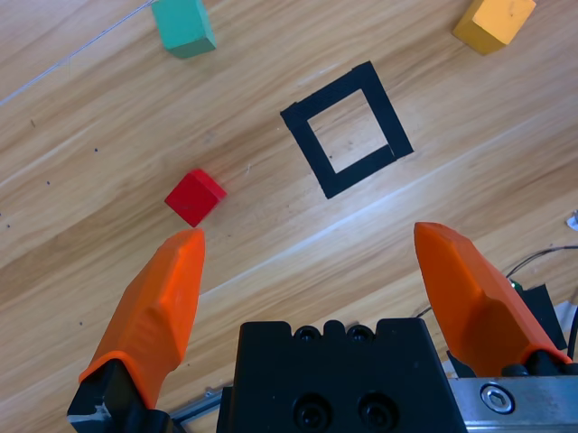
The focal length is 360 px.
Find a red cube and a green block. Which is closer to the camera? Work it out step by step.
Red cube: at (197, 193), depth ≈ 34.0 cm
Green block: at (183, 24), depth ≈ 30.8 cm
Comparison: 30.8 < 34.0
Closer to the camera: green block
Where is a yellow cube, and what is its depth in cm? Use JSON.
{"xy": [490, 23], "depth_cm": 30.5}
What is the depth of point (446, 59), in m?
0.35
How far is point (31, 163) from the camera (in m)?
0.38
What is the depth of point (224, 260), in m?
0.40
